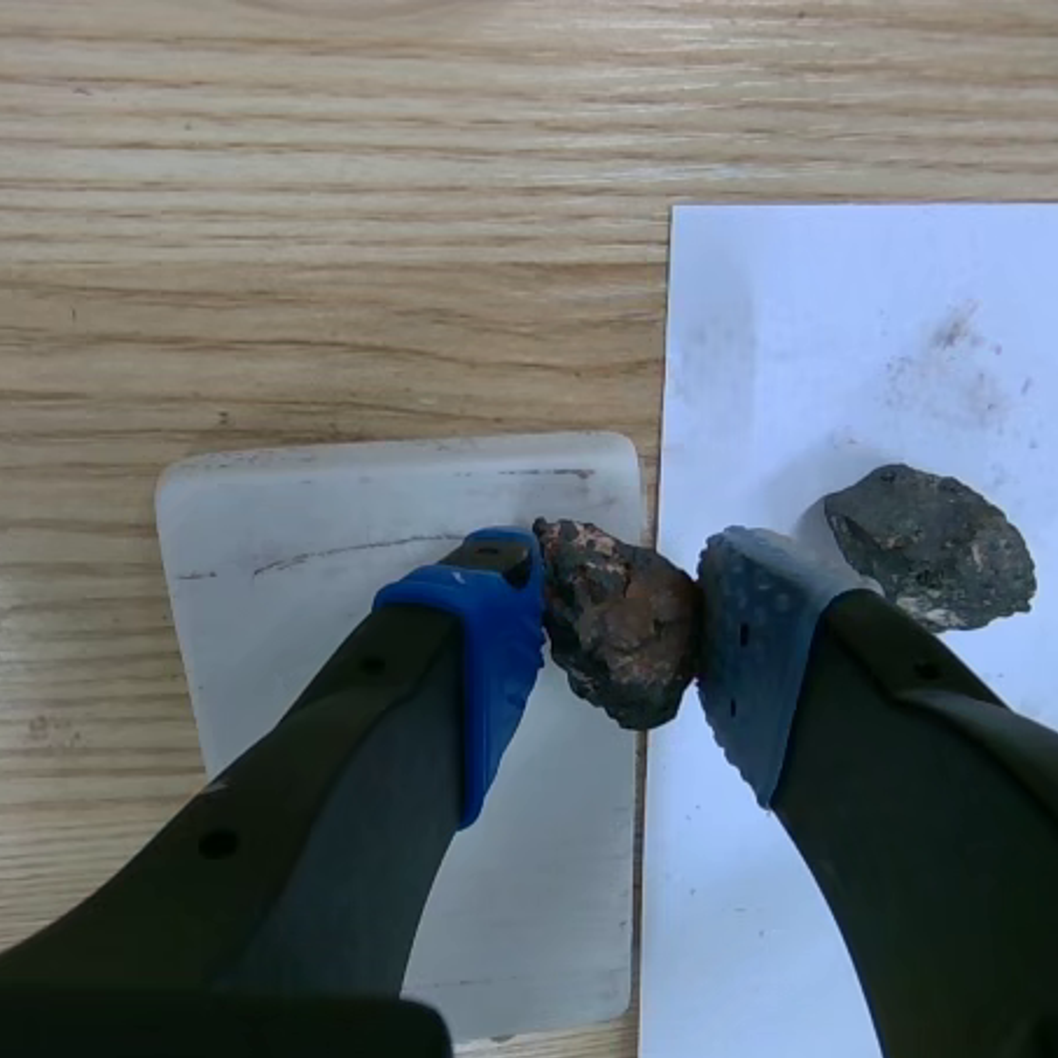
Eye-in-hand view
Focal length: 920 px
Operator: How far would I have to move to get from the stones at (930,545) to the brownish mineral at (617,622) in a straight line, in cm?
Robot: Roughly 4.3 cm
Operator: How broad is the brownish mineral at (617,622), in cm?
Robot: Roughly 2.2 cm
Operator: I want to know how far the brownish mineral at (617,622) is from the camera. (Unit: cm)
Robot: Roughly 12.8 cm
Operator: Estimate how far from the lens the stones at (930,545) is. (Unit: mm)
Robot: Roughly 123 mm
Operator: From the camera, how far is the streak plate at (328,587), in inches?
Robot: Roughly 4.7 in
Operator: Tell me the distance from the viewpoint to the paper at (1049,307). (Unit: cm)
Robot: Roughly 13.1 cm
